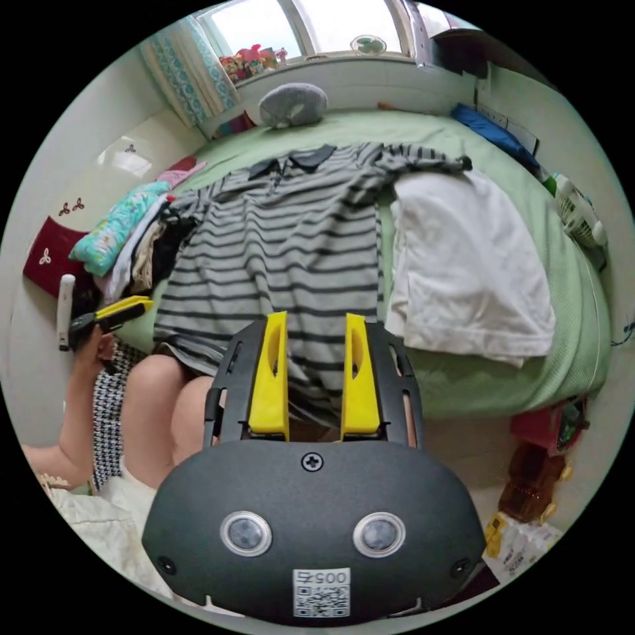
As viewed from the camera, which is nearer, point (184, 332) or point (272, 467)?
point (272, 467)

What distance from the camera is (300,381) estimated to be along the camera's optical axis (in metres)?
0.247

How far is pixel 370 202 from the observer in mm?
300

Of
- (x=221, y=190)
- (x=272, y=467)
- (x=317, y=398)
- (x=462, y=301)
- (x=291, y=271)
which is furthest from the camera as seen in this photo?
(x=221, y=190)

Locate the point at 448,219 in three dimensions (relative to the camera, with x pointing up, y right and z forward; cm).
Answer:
(14.0, 18.0, 19.8)

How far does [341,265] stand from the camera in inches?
10.69

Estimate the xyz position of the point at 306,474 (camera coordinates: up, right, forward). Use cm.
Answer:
(-4.3, -0.4, 4.1)

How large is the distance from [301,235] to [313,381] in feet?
0.824

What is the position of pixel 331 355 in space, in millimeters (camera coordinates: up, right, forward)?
(-46, 15, 238)

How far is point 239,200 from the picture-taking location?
16.59 inches

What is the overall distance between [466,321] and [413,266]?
9.8 cm

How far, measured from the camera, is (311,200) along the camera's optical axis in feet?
1.147

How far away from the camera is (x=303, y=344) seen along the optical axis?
25.2 centimetres

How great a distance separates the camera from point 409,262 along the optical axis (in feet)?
0.727

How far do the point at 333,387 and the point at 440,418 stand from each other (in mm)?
180

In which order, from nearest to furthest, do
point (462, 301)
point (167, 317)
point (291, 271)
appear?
point (462, 301)
point (291, 271)
point (167, 317)

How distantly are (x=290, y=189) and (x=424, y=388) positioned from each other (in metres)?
0.503

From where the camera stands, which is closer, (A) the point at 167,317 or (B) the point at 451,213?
(B) the point at 451,213

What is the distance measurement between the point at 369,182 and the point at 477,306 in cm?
29.1

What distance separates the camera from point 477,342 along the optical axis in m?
0.181

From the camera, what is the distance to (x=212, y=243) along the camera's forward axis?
383 millimetres

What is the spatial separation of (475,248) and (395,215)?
0.413 feet
